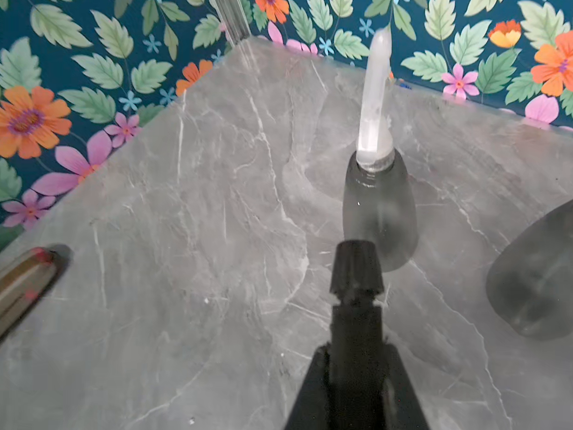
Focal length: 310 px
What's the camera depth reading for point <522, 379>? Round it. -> Roughly 26 cm.
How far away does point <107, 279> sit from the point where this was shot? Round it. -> Roughly 44 cm.
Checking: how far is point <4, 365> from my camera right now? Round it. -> Roughly 42 cm.
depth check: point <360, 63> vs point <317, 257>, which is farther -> Point <360, 63>.
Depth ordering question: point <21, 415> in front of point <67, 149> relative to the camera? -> Yes.
